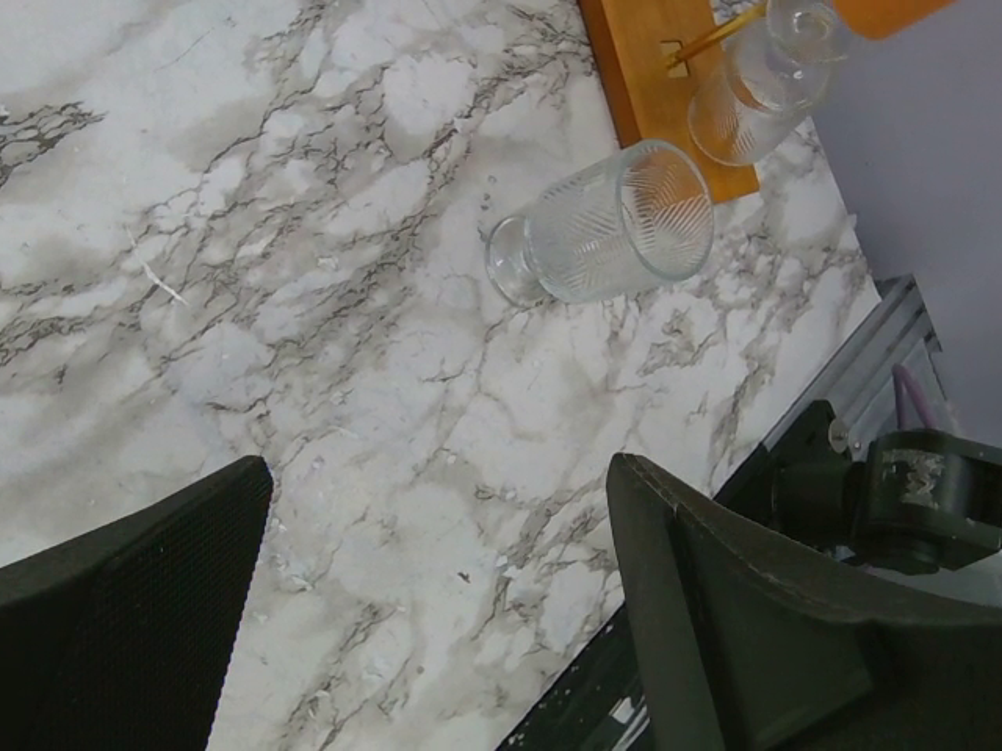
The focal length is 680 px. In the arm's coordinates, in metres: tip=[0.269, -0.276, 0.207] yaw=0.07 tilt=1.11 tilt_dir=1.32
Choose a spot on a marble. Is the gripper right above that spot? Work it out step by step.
Marble: pixel (157, 199)
Spot straight below the gripper: (222, 476)
Error right in the picture ≈ -0.035 m
Error up in the picture ≈ 0.124 m
Picture right, in the arm's axes = (cos(yaw), sin(yaw)) = (cos(0.07), sin(0.07)) = (0.998, 0.070)
Picture up, in the arm's axes = (-sin(yaw), cos(yaw)) = (-0.070, 0.998)
Move = error right × picture right + error up × picture up = -0.035 × (0.998, 0.070) + 0.124 × (-0.070, 0.998) = (-0.044, 0.121) m
New position = tip + move = (0.269, -0.276) + (-0.044, 0.121) = (0.225, -0.155) m
Length of the move = √((-0.044)² + 0.121²) = 0.129 m
Lined up (within 0.02 m)? 0.129 ≥ 0.02, so no
